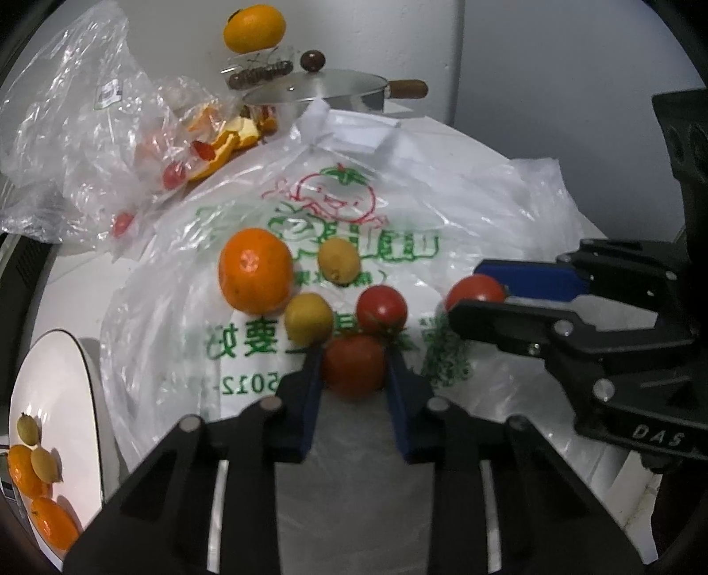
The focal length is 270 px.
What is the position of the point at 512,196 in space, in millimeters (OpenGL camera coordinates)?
(125, 70, -176)

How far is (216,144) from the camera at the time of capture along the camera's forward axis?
249mm

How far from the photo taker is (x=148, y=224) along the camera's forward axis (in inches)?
7.79

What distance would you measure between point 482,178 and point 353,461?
0.240m

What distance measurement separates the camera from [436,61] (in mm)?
512

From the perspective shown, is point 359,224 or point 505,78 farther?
point 505,78

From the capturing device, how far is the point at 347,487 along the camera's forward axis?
0.307 feet

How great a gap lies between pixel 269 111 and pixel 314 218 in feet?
0.488

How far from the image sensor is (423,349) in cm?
13.2

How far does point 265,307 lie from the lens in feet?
0.430

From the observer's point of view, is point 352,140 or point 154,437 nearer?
point 154,437

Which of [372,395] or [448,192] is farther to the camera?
[448,192]

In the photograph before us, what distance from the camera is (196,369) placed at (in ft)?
0.416

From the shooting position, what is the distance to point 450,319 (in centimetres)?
10.7

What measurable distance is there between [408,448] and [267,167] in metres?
0.162

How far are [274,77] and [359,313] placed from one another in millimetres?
412

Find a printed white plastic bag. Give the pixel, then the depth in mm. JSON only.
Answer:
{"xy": [398, 212], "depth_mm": 171}

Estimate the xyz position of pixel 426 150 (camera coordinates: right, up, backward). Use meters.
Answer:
(0.082, 0.148, -0.263)

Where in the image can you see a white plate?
(57, 376)
